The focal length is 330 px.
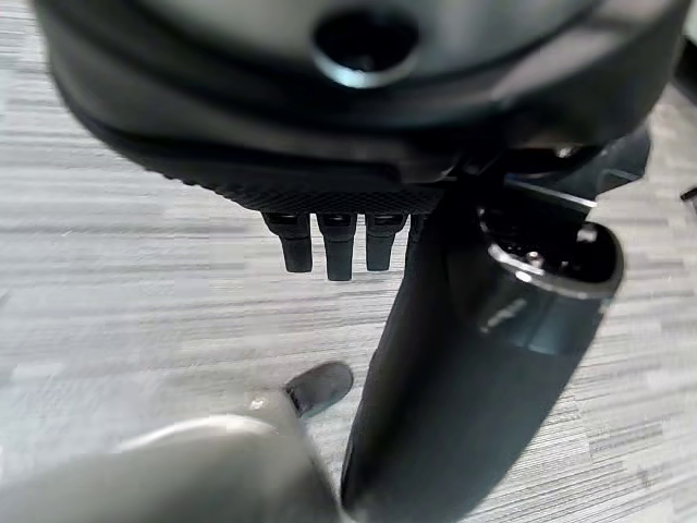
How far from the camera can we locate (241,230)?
57.5 cm

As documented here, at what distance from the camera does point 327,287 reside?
0.577m

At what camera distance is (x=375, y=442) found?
0.072 metres

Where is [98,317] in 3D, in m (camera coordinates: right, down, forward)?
(-0.397, 0.064, 0.494)

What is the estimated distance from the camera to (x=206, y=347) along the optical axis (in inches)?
20.13

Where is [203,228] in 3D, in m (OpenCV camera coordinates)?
(-0.272, -0.078, 0.559)

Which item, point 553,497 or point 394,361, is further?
point 553,497

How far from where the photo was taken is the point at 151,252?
53.2cm

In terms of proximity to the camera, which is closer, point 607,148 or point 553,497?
point 607,148

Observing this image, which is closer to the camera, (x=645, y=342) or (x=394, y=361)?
(x=394, y=361)

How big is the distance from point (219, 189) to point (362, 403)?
0.193ft

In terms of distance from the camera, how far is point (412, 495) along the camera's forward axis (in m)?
0.069

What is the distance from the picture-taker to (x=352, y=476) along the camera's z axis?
0.081m

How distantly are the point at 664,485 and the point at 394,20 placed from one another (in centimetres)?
94.7

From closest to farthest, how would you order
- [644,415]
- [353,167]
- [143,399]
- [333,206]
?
[353,167], [333,206], [143,399], [644,415]

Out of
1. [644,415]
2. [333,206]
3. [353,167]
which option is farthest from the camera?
[644,415]

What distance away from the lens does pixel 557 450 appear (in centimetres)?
60.2

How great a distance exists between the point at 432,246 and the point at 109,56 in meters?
0.053

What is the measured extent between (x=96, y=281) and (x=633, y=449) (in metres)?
0.999

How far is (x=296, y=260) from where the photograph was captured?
0.574 ft

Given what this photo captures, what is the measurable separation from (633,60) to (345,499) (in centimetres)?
10.2

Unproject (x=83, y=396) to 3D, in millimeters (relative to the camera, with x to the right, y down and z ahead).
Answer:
(-396, 171, 465)

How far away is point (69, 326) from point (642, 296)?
1099 mm
